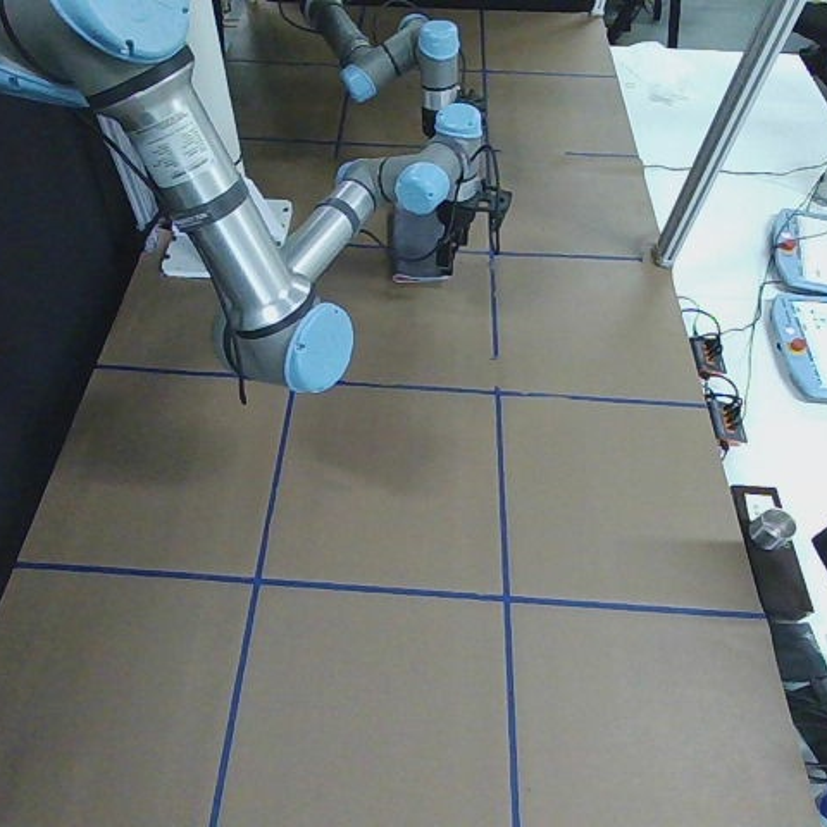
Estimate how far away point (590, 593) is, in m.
1.014
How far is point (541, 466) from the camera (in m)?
1.146
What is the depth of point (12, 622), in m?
0.985
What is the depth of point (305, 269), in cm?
97.8
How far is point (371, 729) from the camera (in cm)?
90.1
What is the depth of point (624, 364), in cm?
127.9
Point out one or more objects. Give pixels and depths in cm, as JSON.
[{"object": "black power strip", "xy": [707, 348], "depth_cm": 138.0}, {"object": "aluminium frame post", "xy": [714, 166], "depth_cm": 121.3}, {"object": "silver metal cylinder", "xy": [774, 529], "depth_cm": 109.2}]
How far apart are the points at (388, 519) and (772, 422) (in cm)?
85.5
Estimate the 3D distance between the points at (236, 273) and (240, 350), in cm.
13.5
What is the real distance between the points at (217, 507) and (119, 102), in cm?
68.2
